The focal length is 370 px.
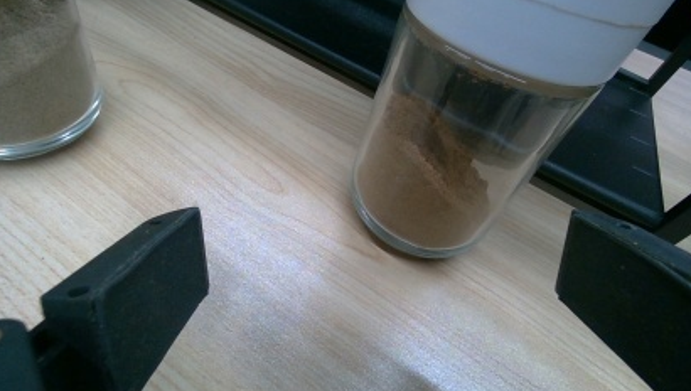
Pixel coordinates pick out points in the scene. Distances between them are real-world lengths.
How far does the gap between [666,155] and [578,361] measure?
0.690 feet

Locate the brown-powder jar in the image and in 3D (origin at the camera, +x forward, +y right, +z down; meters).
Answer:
(464, 144), at (0.102, 0.033, -0.014)

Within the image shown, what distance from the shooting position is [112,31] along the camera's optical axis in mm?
209

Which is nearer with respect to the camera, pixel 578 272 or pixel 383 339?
pixel 578 272

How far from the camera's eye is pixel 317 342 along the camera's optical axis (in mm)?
115

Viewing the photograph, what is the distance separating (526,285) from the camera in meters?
0.149

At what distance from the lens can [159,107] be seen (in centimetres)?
17.4

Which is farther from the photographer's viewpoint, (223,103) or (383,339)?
(223,103)

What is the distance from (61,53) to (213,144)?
61 millimetres

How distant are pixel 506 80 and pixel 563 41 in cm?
1.3

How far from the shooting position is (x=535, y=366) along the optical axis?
0.126 meters

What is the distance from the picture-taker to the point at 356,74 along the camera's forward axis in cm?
21.7

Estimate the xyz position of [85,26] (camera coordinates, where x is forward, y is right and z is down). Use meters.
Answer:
(0.206, -0.147, -0.096)

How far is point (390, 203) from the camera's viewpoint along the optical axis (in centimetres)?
13.0

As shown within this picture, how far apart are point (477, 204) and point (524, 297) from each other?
5.3 centimetres

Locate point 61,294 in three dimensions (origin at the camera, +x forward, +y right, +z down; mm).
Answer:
(53, -41, 14)

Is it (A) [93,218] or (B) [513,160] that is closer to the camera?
(B) [513,160]

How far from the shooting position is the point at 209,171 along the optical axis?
0.503 feet
